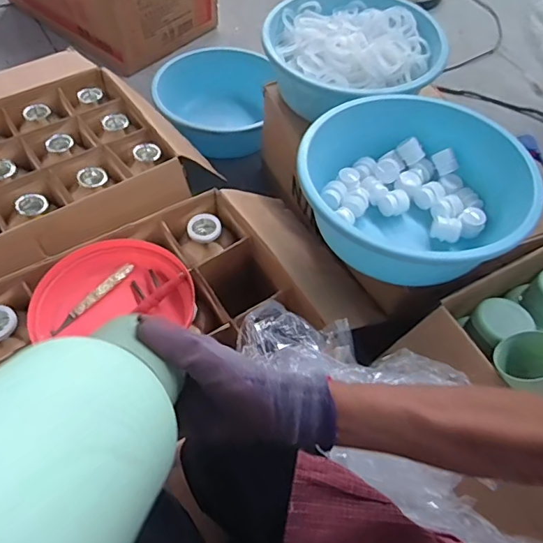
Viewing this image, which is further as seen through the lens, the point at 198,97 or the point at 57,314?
the point at 198,97

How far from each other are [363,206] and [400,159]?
13.7 cm

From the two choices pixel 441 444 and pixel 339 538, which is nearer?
pixel 441 444

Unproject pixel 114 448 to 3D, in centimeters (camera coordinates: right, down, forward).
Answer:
(-8.0, 9.0, 24.7)

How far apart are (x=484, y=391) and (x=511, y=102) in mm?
1458

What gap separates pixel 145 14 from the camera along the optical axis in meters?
1.377

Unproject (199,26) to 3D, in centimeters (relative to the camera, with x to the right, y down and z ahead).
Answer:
(-23.6, -79.9, 157.8)

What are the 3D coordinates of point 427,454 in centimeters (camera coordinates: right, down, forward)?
(12.0, 14.1, 37.6)

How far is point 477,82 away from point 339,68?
0.898 m

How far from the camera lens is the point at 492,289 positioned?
2.570 feet

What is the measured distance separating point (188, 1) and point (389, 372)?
1.331 meters

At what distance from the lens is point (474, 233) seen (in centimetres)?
81.2

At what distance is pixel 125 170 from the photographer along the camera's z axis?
36.73 inches

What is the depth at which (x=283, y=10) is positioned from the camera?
100.1 cm

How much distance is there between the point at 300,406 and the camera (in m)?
0.363

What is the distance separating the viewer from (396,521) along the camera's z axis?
0.421m

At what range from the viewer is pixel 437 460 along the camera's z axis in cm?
37.9

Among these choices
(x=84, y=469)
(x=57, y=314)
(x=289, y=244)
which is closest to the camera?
(x=84, y=469)

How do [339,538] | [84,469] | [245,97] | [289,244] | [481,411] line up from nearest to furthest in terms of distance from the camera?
[84,469] → [481,411] → [339,538] → [289,244] → [245,97]

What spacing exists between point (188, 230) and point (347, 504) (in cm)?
53.3

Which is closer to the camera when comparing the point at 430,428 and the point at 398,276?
the point at 430,428

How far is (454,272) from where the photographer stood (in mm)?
708

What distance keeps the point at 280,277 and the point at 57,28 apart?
1.256 meters
